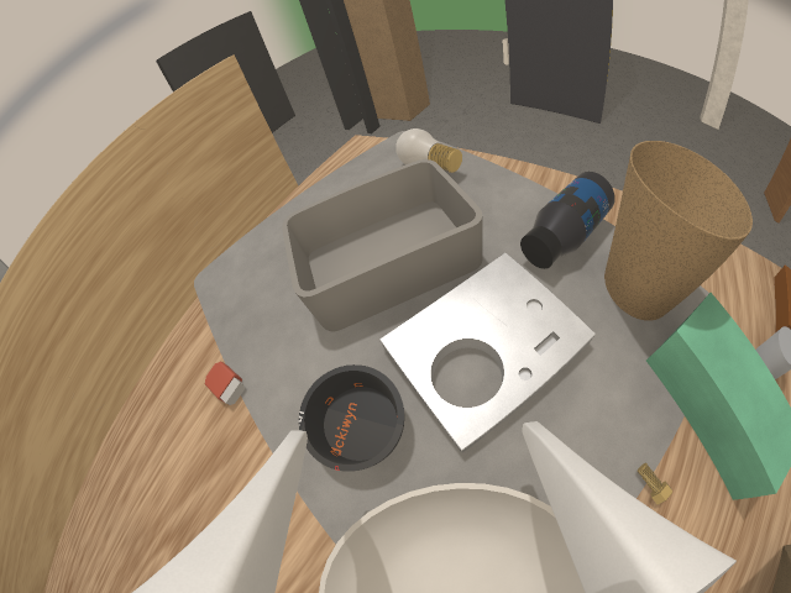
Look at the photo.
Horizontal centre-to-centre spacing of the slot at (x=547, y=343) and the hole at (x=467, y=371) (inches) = 2.2
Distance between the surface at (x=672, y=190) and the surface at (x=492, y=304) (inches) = 6.6
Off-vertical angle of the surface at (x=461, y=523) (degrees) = 57
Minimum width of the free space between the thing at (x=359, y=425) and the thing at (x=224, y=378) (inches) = 2.8
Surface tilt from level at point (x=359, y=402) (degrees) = 0
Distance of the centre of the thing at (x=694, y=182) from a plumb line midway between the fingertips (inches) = 8.0
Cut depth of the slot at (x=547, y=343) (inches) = 0.2
